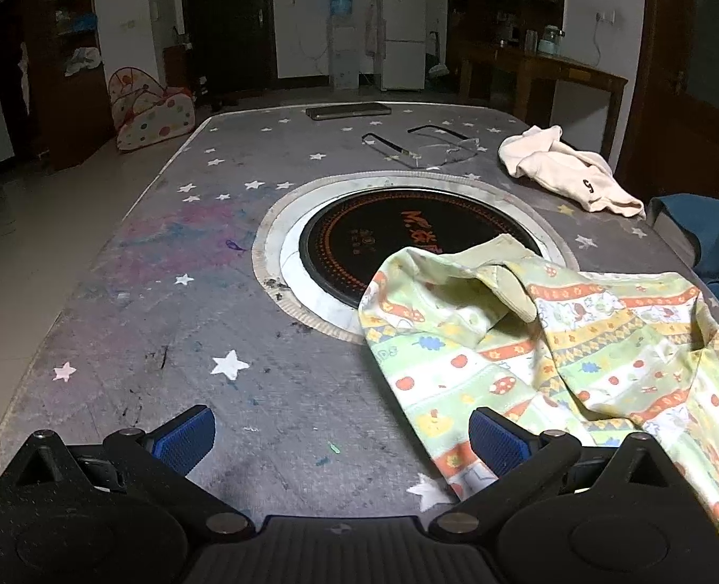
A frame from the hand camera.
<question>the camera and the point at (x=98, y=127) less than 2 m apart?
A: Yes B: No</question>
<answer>B</answer>
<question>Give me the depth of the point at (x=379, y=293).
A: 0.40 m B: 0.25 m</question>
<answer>B</answer>
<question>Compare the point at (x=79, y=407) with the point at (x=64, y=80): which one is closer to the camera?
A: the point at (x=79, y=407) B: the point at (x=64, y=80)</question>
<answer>A</answer>
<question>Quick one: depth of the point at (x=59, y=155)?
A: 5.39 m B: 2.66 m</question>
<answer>B</answer>
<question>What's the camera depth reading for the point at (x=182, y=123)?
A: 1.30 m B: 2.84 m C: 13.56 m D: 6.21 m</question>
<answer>B</answer>
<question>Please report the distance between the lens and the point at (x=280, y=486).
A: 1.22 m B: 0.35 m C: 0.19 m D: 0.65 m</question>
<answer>C</answer>
